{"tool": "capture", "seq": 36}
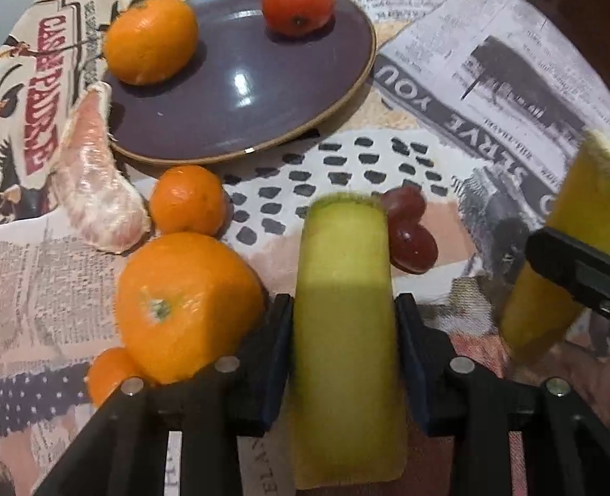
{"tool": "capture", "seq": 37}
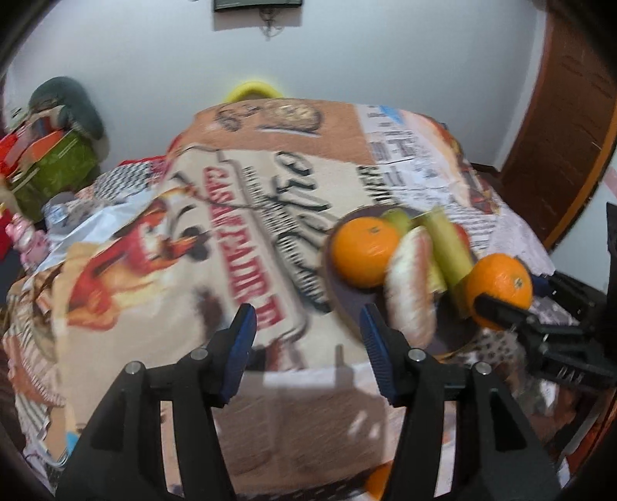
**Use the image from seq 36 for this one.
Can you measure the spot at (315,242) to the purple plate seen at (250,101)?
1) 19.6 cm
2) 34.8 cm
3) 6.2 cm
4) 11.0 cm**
4) 11.0 cm

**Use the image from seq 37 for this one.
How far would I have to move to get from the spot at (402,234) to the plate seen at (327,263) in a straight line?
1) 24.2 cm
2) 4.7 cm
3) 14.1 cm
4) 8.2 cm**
4) 8.2 cm

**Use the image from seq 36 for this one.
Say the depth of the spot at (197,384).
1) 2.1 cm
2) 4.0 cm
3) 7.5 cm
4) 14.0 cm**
3) 7.5 cm

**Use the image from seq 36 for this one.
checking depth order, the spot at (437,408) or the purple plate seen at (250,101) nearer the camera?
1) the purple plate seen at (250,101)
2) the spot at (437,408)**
2) the spot at (437,408)

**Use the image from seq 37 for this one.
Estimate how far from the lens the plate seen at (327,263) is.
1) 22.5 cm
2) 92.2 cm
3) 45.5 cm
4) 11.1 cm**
1) 22.5 cm

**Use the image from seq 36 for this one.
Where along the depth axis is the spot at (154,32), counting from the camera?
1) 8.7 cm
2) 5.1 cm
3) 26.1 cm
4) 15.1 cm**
4) 15.1 cm

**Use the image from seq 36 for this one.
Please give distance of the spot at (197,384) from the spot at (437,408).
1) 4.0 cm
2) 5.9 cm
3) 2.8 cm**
2) 5.9 cm

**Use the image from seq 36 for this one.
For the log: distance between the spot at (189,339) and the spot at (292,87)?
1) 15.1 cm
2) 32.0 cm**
1) 15.1 cm

